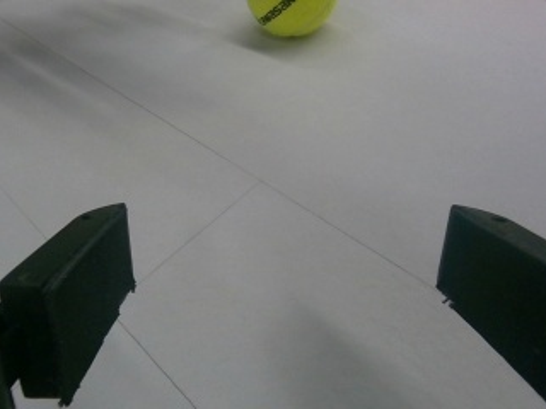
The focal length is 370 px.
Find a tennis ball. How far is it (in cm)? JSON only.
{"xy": [289, 17], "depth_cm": 25.1}
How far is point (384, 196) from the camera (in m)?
0.179
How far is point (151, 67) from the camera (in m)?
0.266
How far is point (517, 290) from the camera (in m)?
0.063
